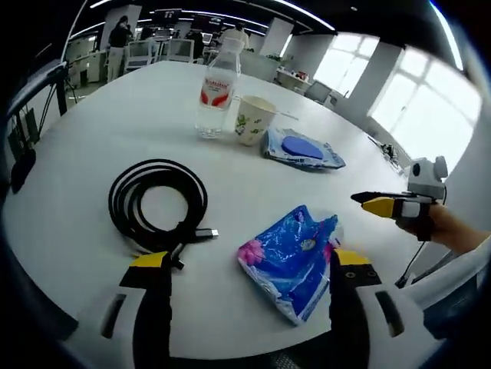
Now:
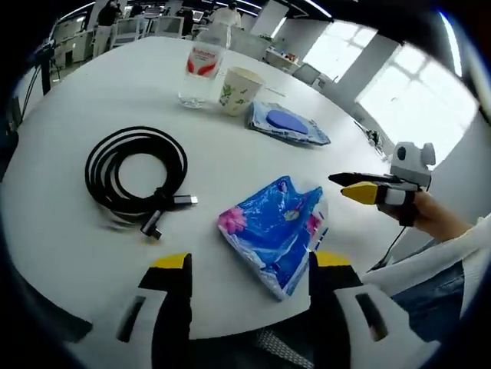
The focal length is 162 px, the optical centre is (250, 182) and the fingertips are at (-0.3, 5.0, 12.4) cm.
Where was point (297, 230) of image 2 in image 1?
[313, 259]
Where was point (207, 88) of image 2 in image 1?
[222, 119]
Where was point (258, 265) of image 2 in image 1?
[274, 295]
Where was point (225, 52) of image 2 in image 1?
[236, 83]
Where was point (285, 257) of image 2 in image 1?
[300, 286]
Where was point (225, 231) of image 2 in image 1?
[244, 263]
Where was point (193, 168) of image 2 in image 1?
[213, 203]
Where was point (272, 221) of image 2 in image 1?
[289, 251]
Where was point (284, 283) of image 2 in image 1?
[299, 309]
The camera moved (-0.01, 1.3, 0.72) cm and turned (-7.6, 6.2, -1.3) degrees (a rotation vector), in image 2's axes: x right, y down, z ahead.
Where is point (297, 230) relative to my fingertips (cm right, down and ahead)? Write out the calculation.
Match in image 1: (313, 259)
Lens distortion: too large to triangulate
Depth ~ 16.6 cm
Right of the camera ~ 5.1 cm
Down from the camera ~ 5.1 cm
Offset = (right, down, depth) - fingertips = (5.1, 5.1, 16.6) - (-0.3, 5.0, 12.4) = (5.4, 0.1, 4.2) cm
Between the fingers? no
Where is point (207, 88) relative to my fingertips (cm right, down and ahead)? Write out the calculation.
Match in image 1: (222, 119)
Lens distortion: too large to triangulate
Depth ~ 22.3 cm
Right of the camera ~ -6.9 cm
Down from the camera ~ -15.1 cm
Offset = (right, down, depth) - fingertips = (-6.9, -15.1, 22.3) - (-0.3, 5.0, 12.4) = (-6.6, -20.1, 9.9) cm
Between the fingers? no
